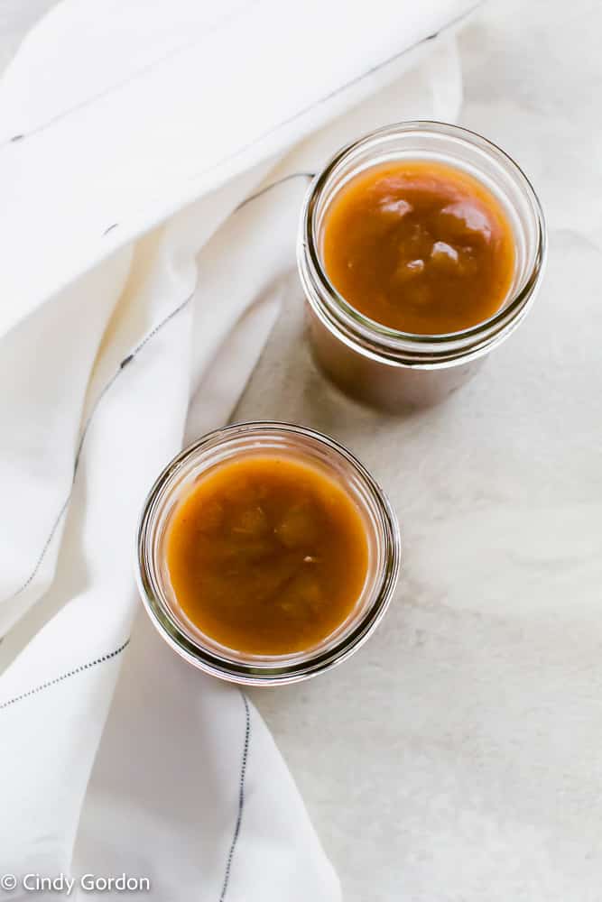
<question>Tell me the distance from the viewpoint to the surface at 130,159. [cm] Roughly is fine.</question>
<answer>The camera is 48 cm from the surface at 130,159.</answer>
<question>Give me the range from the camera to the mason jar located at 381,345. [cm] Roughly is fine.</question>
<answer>About 46 cm.</answer>
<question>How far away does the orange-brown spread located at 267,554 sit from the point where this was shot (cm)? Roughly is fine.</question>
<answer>It's about 46 cm away.</answer>
